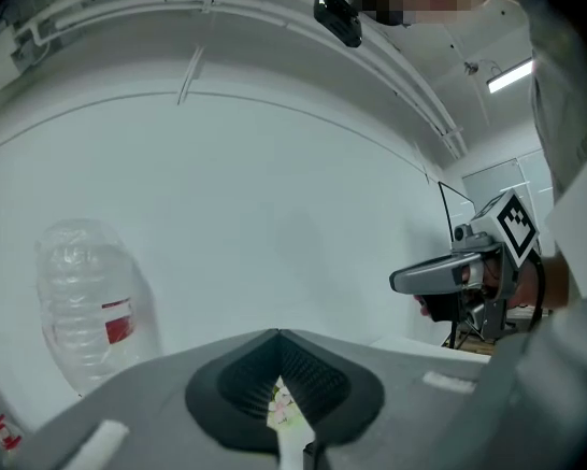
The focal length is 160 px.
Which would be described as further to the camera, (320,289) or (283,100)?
(283,100)

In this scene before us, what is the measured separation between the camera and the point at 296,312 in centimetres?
62.4

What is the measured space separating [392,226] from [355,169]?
469 millimetres

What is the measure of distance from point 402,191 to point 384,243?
61.3cm

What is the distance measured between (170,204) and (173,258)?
0.651ft

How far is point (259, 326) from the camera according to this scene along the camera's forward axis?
547 millimetres

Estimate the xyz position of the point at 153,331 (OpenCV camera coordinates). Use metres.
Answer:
(-0.468, 0.323, 0.372)

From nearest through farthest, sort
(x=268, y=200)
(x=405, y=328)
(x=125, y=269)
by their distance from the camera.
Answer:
(x=125, y=269) < (x=268, y=200) < (x=405, y=328)

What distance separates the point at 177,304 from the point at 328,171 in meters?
0.932

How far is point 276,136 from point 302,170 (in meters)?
0.226

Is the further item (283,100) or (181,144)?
(283,100)

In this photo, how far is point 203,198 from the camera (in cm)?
55.1

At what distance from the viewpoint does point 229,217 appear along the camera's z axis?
0.582 m

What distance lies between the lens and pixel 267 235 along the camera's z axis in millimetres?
637

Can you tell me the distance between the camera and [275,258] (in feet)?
2.074

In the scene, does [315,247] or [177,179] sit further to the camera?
[315,247]

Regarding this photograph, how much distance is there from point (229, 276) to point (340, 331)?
0.585 m

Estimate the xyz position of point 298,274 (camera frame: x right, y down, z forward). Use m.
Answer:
(0.022, 0.166, 0.662)

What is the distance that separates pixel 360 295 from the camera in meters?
0.801

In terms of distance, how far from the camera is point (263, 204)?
2.156 ft

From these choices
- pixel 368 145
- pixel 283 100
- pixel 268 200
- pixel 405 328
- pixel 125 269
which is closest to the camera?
pixel 125 269

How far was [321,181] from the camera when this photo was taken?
2.725 feet

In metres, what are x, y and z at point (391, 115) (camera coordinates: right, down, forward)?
(1.295, -1.553, 1.726)
